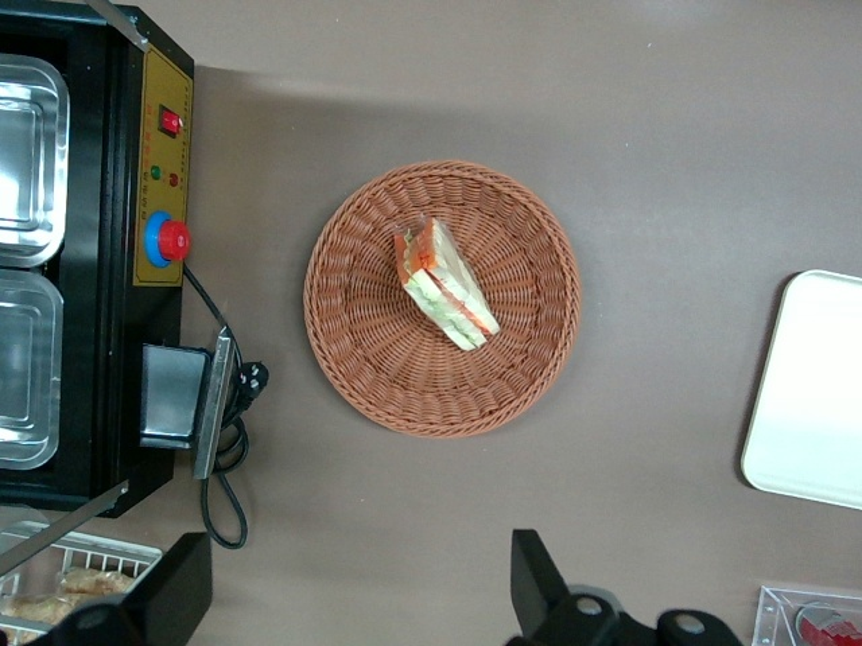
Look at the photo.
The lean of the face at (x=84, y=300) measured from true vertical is 90 deg.
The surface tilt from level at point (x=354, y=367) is 49 deg.
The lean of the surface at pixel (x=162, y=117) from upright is 1 deg.
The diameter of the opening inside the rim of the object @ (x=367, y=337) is 27.3 centimeters.
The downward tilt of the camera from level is 87 deg.
